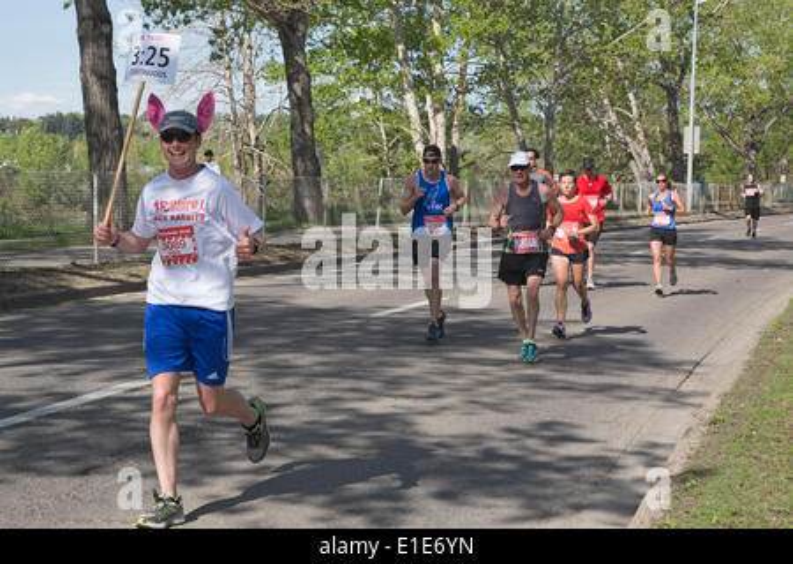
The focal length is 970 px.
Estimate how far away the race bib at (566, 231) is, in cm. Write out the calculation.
Edge pixels: (555, 231), (578, 231)
Real size ≈ 26.0 cm
Size in the image = 578 − 555 = 23 px
Depth = focal length × real size ÷ size in the image = 970 × 26.0 ÷ 23 = 1096.5 cm
